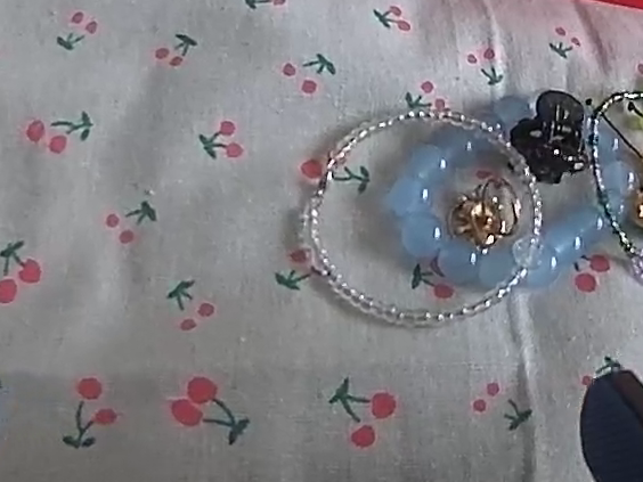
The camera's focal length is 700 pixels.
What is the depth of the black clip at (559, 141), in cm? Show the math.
Physical size: about 2.2 cm
Endpoints: (534, 107), (580, 169)
Size in pixels = sqrt((580 - 534)^2 + (169 - 107)^2) = 77 px
Distance = focal length * physical size / size in pixels = 700 * 2.2 / 77 = 20.0 cm
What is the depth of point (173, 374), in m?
0.163
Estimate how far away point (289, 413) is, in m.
0.158
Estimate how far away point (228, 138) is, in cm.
19.4
